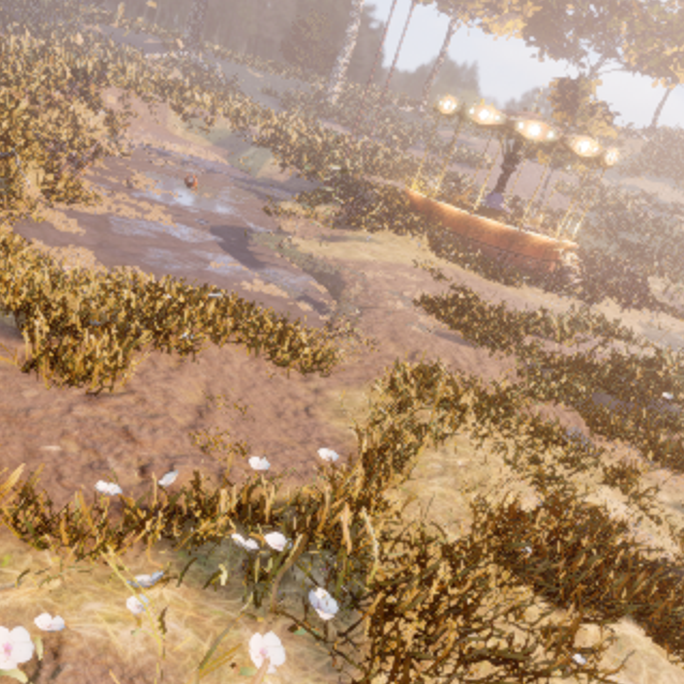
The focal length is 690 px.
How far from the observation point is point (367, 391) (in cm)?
1028

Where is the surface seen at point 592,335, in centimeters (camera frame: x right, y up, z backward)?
(697, -2, -2074)

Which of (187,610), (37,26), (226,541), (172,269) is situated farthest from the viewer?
(37,26)

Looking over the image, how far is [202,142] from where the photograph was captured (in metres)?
38.4

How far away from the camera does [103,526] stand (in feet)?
16.8

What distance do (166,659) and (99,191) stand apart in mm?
18719

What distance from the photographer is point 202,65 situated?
200ft

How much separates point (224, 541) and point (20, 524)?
5.27ft

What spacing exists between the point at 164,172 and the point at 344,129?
1240 inches

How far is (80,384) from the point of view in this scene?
296 inches

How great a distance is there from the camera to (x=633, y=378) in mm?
15892

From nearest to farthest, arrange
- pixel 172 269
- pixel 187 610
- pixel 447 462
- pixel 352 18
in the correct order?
pixel 187 610 < pixel 447 462 < pixel 172 269 < pixel 352 18

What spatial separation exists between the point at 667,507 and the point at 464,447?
3709 millimetres

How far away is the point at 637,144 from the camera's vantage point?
73050 millimetres

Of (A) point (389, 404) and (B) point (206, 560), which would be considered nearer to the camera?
(B) point (206, 560)

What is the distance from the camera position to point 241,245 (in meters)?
19.7

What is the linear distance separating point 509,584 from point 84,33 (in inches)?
2592

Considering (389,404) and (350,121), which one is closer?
(389,404)

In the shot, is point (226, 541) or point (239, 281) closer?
point (226, 541)

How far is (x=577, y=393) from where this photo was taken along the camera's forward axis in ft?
45.0

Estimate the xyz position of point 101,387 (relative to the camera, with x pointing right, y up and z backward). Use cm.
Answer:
(-265, -51, -726)

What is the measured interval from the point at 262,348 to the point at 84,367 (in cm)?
388

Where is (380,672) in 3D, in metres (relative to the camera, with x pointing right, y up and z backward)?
(0.26, -2.24, -4.42)
